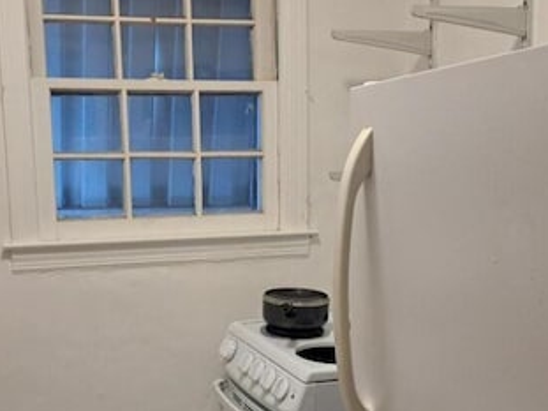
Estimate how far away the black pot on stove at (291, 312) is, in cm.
194.4
